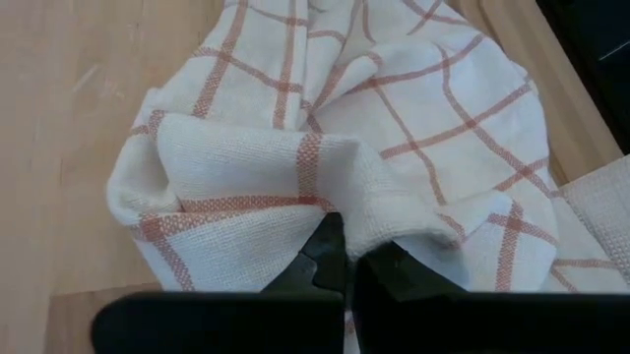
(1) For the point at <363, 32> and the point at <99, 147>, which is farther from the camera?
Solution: the point at <363, 32>
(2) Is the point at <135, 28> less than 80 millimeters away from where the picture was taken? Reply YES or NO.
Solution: NO
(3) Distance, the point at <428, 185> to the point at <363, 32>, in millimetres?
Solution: 132 millimeters
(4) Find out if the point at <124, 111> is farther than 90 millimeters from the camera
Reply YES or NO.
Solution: YES
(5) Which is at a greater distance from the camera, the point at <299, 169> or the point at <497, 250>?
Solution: the point at <497, 250>
